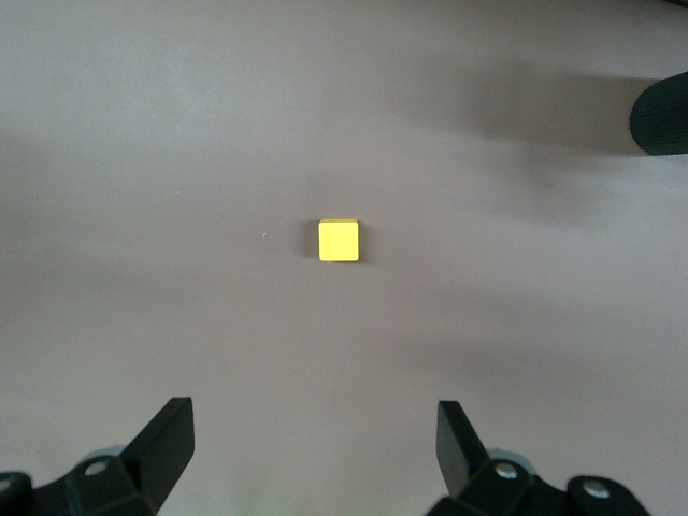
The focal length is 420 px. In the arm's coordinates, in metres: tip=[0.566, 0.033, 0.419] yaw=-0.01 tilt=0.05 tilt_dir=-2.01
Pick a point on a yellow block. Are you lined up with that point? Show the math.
Yellow block: at (338, 233)
Going straight down, the gripper lands at: (341, 258)
Error right in the image ≈ -0.004 m
Error up in the image ≈ 0.032 m
Image right, in the arm's axes = (cos(yaw), sin(yaw)) = (cos(-0.01), sin(-0.01)) = (1.000, -0.010)
Image up, in the arm's axes = (-sin(yaw), cos(yaw)) = (0.010, 1.000)
Move = error right · image right + error up · image up = -0.004 · (1.000, -0.010) + 0.032 · (0.010, 1.000) = (-0.004, 0.032) m
Goal = tip + move = (0.566, 0.033) + (-0.004, 0.032) = (0.562, 0.065) m
Length of the move = √((-0.004)² + 0.032²) = 0.032 m
Lined up (within 0.02 m)? 0.032 ≥ 0.02, so no
